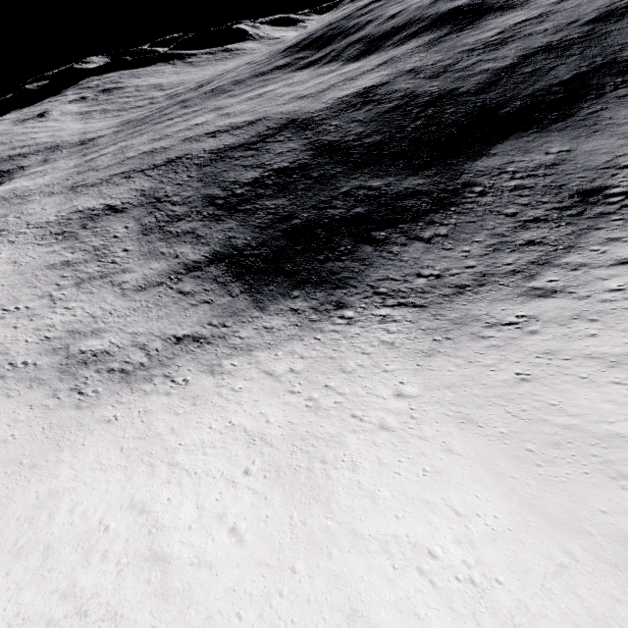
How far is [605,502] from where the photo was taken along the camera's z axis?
12.3m

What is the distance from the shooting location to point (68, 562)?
15.2 meters

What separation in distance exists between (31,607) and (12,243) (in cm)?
5883

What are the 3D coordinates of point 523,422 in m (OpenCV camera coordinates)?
(11.25, 5.82, 16.86)

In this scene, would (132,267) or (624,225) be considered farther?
(132,267)

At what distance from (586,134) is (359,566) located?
4844 cm

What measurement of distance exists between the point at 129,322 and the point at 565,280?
139 feet

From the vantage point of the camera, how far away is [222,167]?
63531mm

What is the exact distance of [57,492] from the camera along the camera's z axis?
19781mm

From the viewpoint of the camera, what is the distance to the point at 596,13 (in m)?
54.1

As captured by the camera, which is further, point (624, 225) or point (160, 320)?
point (160, 320)

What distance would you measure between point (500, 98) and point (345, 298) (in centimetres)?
4220

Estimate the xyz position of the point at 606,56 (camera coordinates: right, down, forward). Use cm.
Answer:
(4090, -3597, 4384)

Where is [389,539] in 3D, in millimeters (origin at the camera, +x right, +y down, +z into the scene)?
(3085, 9256, 12906)

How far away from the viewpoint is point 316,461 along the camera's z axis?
17938mm

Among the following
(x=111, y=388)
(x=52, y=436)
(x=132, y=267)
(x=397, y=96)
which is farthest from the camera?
(x=397, y=96)

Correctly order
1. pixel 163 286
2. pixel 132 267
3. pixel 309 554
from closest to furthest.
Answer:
1. pixel 309 554
2. pixel 163 286
3. pixel 132 267

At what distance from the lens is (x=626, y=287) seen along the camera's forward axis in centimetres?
2183

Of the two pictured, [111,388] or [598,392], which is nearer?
[598,392]

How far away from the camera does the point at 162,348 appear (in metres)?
32.8

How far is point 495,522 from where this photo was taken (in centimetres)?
1261

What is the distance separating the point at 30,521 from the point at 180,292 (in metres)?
25.9

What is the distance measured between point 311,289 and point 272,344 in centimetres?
883
